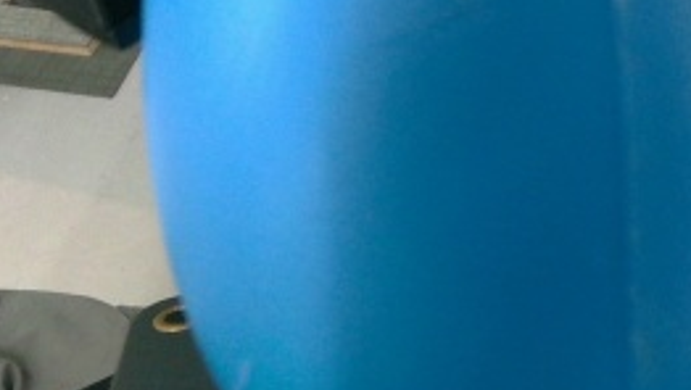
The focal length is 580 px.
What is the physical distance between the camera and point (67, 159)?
4.214 feet

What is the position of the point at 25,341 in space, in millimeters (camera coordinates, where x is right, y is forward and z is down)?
(-206, 408, 95)

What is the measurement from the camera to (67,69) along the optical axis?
143.0cm

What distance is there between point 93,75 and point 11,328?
1.123 m

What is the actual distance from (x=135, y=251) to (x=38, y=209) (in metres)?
0.238

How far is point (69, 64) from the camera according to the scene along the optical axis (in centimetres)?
144.0

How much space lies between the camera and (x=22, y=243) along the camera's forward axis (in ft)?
3.882

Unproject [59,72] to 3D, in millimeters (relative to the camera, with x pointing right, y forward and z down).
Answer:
(-657, 1429, -287)

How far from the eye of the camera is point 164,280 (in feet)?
3.622

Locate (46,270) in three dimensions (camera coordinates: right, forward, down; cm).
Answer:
(-54.5, 114.6, 13.8)

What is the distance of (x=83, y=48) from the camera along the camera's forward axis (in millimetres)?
1451

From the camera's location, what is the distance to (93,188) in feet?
4.061

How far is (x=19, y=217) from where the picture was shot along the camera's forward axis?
47.90 inches

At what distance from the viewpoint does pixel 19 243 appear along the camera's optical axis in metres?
1.184
